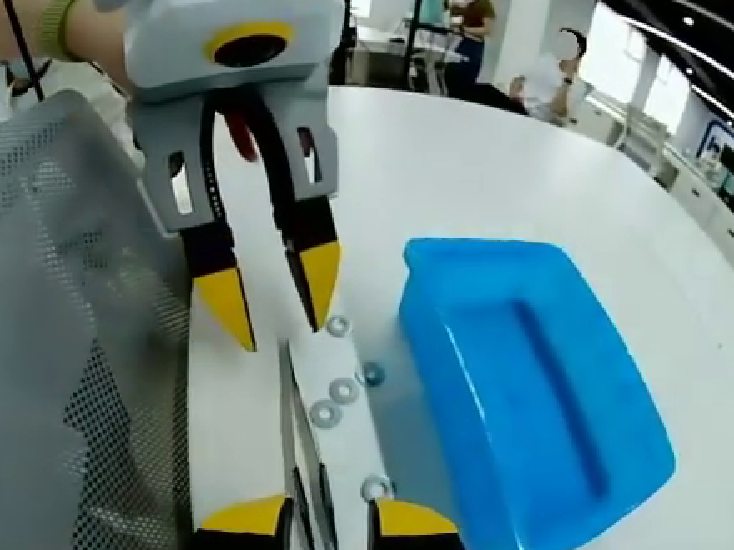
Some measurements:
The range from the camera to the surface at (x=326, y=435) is 15.8 centimetres.
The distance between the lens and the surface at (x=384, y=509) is 8.7 centimetres.
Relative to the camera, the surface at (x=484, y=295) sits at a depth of 23.2 centimetres.
